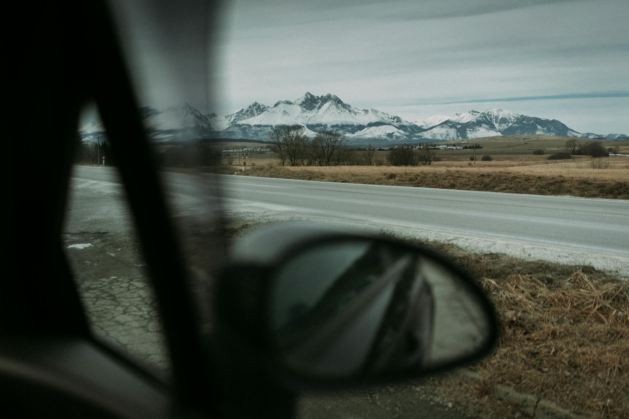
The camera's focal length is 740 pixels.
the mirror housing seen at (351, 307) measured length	230 millimetres
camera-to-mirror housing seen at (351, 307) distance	604 millimetres
